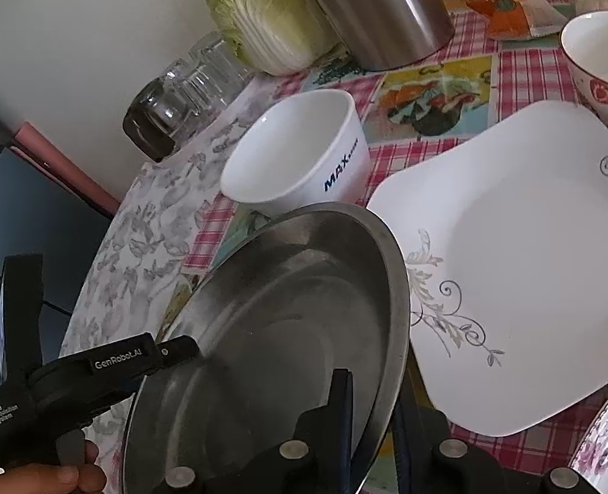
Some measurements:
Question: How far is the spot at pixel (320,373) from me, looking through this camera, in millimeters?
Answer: 161

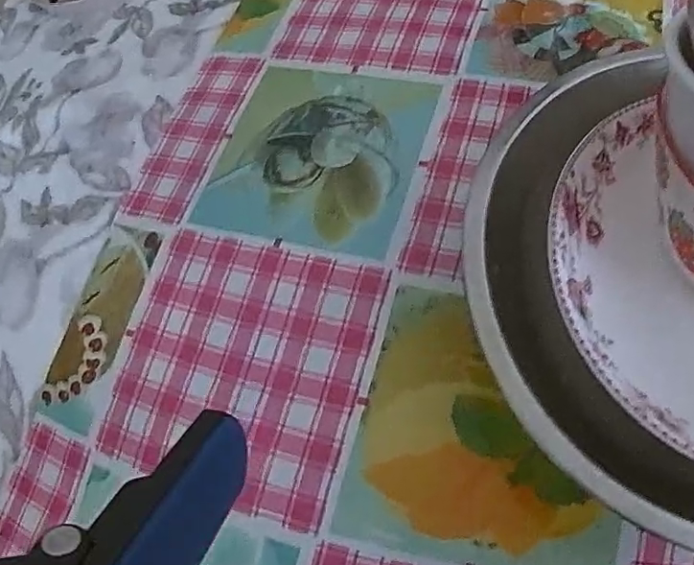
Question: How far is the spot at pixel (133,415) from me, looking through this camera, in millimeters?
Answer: 266

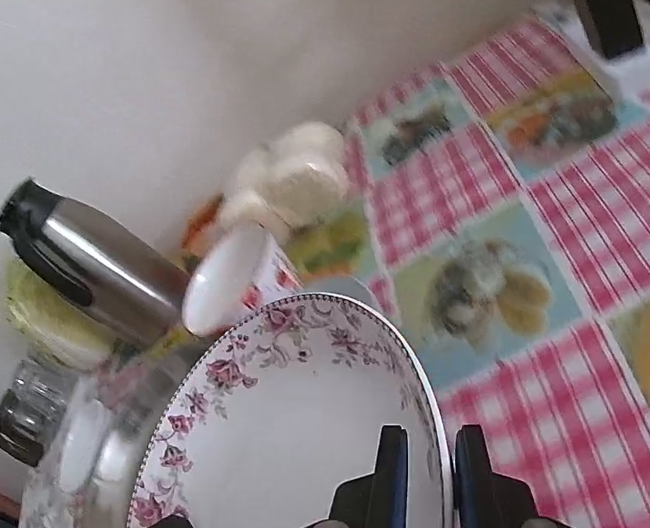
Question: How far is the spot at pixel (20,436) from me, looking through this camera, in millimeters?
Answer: 694

